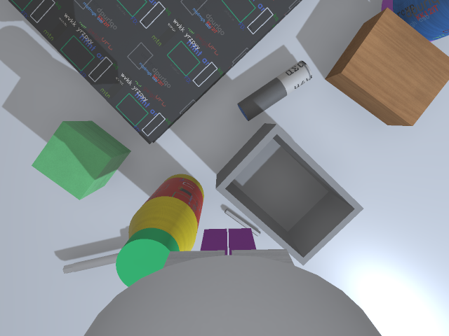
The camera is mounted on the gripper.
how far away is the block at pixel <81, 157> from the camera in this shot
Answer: approx. 193 mm
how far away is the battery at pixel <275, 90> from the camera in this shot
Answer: approx. 211 mm
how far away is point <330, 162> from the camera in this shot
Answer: approx. 242 mm
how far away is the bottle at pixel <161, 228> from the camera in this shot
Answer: approx. 140 mm
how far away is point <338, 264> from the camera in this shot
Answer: approx. 263 mm
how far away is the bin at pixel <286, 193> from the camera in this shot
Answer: approx. 244 mm
